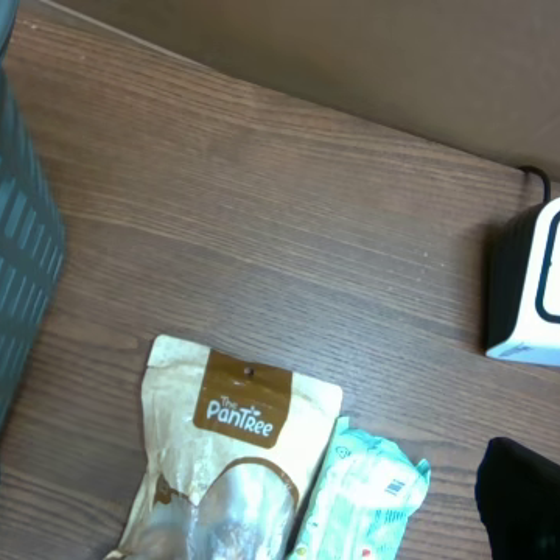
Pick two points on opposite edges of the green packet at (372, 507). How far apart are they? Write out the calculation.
Actual size ≈ 7.3 cm
Opposite edges: (316, 487), (407, 520)
Size in the image = √((407 - 316)² + (520 - 487)²) = 97 px
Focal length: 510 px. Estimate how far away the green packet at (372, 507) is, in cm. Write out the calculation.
Depth = focal length × actual size / size in the image = 510 × 7.3 / 97 = 38.4 cm
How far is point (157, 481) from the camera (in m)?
0.365
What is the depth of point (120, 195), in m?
0.436
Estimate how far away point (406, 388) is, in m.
0.413
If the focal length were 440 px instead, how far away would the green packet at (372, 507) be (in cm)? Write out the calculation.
Depth = focal length × actual size / size in the image = 440 × 7.3 / 97 = 33.1 cm
